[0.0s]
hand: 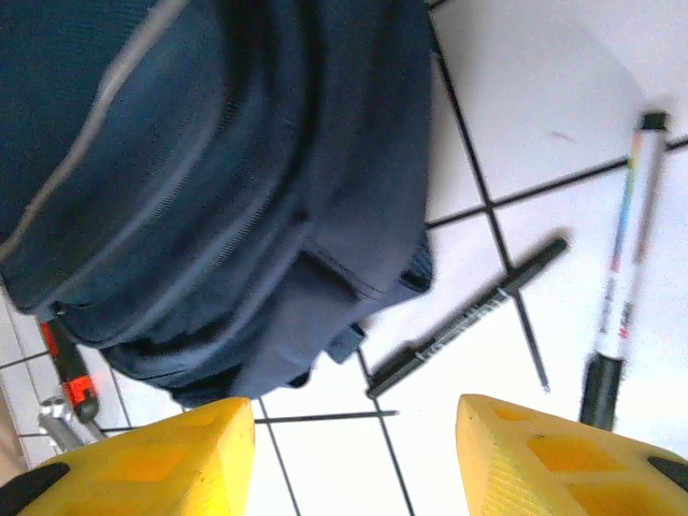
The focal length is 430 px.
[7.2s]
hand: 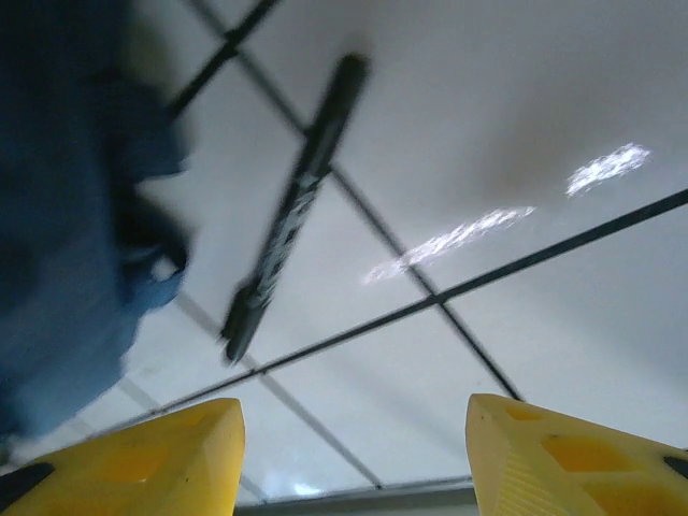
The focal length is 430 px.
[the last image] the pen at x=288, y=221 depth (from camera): 5.4 in.
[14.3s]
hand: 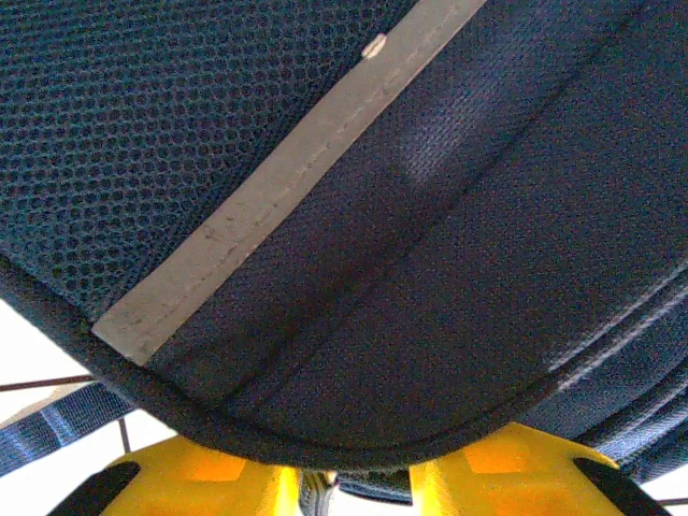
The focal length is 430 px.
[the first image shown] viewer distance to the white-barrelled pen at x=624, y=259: 7.0 in.
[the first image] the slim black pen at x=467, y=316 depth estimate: 8.4 in.
